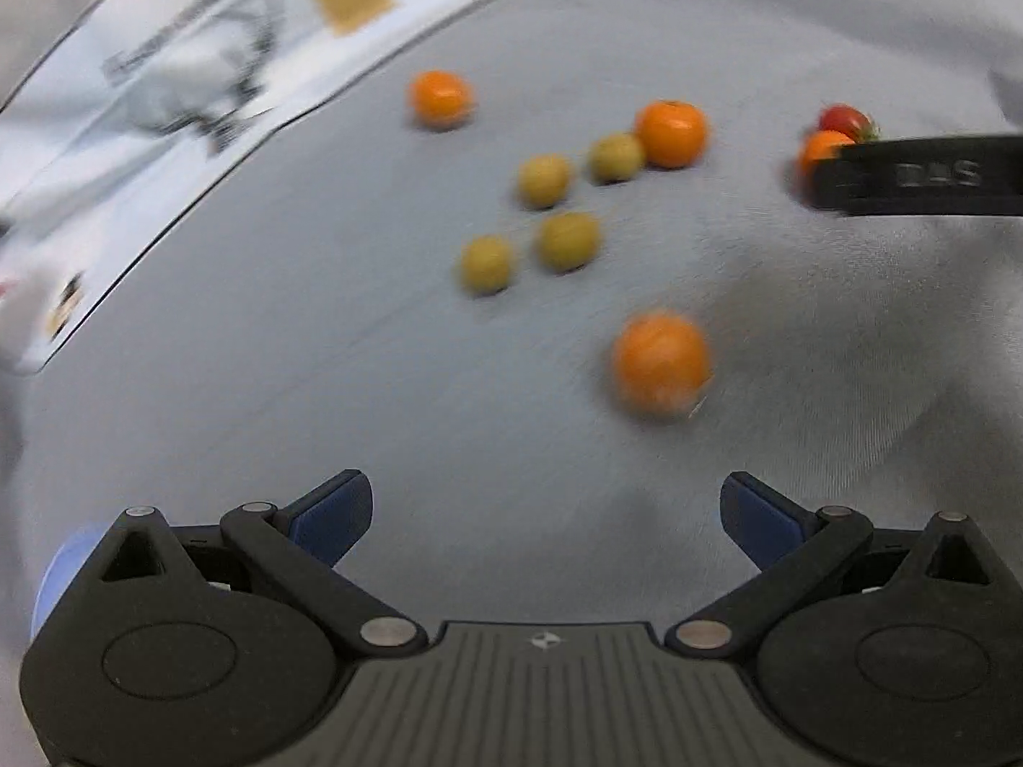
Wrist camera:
Pulling the red tomato @ [843, 120] toward the side edge of the photo it's closest to: left or right?
1: left
2: right

2

Would sliding the yellow-brown round fruit @ [571, 236] a little leftward in the image bring it nearer to the red tomato @ [843, 120]?
1: yes
2: no

2

